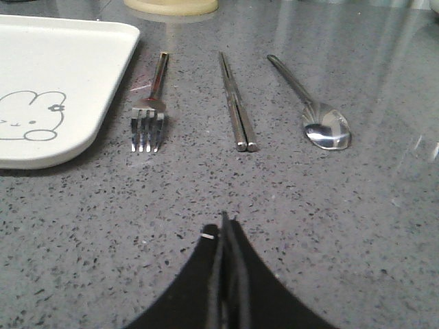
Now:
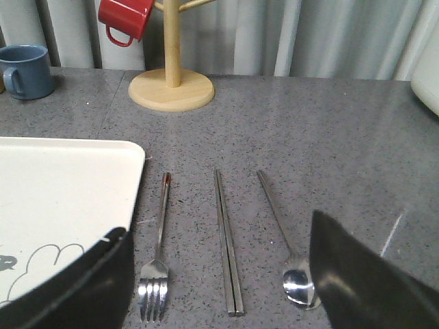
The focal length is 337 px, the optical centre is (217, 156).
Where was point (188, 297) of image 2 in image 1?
[189, 136]
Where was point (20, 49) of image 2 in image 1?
out of view
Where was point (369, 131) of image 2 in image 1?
[388, 37]
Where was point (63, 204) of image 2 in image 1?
[44, 65]
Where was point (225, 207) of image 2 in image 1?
[231, 75]
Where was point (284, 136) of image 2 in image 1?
[296, 36]
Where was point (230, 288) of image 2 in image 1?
[240, 128]
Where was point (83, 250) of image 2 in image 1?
[64, 96]
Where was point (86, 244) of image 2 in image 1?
[68, 92]
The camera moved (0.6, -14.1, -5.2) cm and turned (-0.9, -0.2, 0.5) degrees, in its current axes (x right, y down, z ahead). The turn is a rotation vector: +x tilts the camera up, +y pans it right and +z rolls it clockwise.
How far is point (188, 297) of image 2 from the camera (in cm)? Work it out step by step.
In image 1: (189, 136)
Lens distortion: small
Corrected for the turn = (189, 136) rotated by (0.9, 0.2, -0.5) degrees = (190, 131)
Disparity in y = 131 - 297 = -166 px
Pixels from centre = 131 - 156 = -25 px
Depth = (focal length * move down - pixels from centre * move ahead) / disparity = (337 * (-14.1) - (-25) * (-5.2)) / (-166) = (-4751.7 - 130) / (-166) = -4881.7 / (-166) = 29.4 cm
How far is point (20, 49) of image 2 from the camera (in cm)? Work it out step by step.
In image 1: out of view, so can't triangulate
Estimated depth ≈ 55.0 cm
